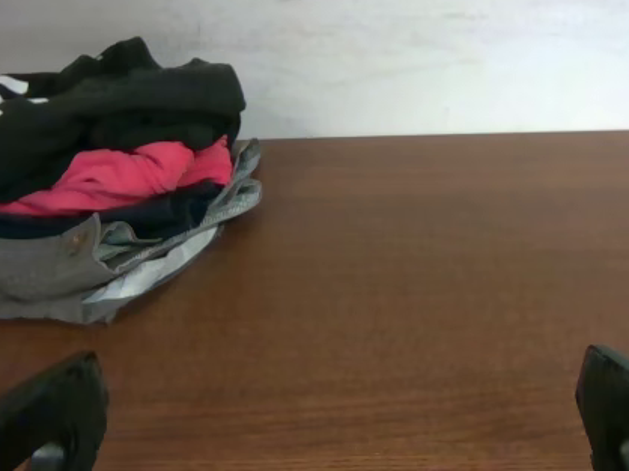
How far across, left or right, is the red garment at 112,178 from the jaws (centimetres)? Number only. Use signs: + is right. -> -17.3
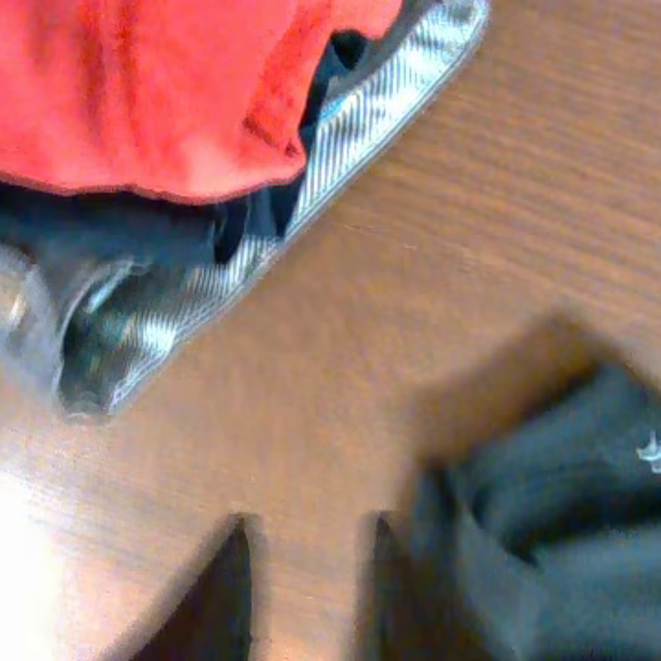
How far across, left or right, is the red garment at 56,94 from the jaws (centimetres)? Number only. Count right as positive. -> -6.3
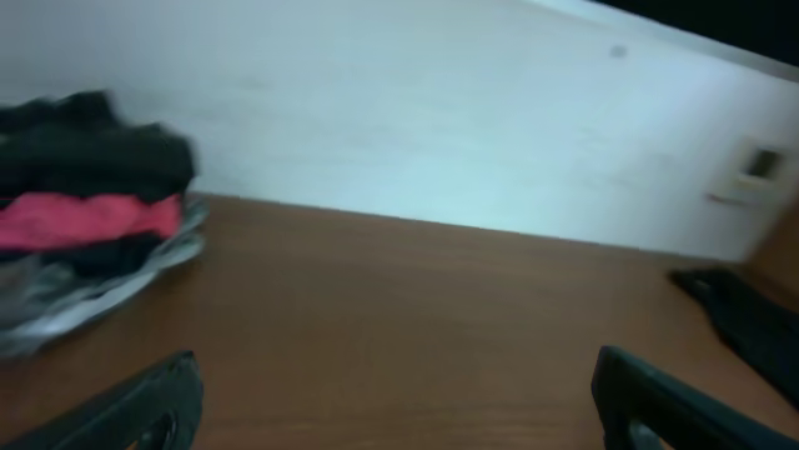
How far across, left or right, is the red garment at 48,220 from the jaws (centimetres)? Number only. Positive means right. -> -28.9
